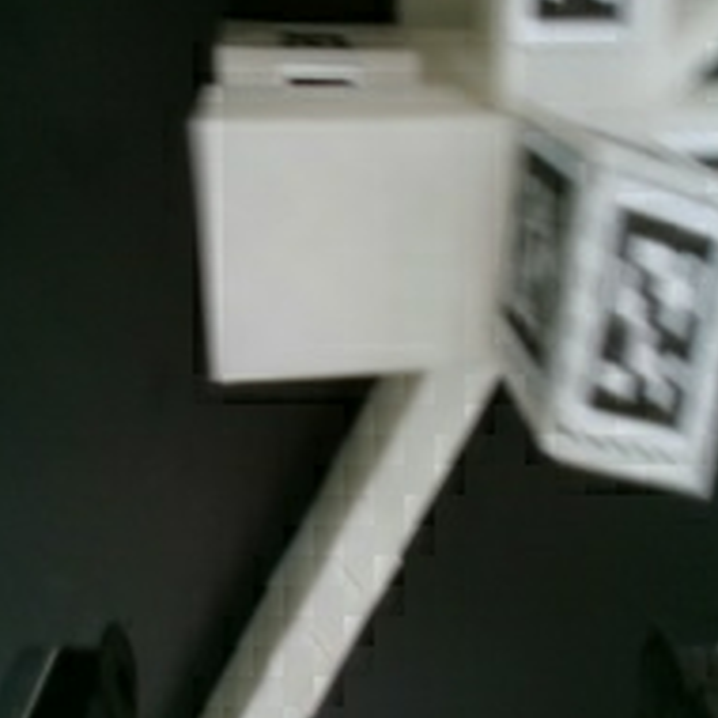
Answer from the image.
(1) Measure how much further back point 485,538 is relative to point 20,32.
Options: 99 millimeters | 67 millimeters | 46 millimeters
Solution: 67 millimeters
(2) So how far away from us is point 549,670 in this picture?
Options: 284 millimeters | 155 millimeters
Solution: 284 millimeters
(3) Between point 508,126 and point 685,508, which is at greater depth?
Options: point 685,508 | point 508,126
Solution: point 685,508
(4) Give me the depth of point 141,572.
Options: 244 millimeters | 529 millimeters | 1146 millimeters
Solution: 244 millimeters
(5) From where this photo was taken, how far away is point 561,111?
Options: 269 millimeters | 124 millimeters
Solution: 124 millimeters
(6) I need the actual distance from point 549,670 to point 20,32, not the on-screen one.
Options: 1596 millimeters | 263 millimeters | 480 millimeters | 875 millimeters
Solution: 263 millimeters
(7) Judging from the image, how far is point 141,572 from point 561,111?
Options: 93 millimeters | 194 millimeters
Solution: 194 millimeters
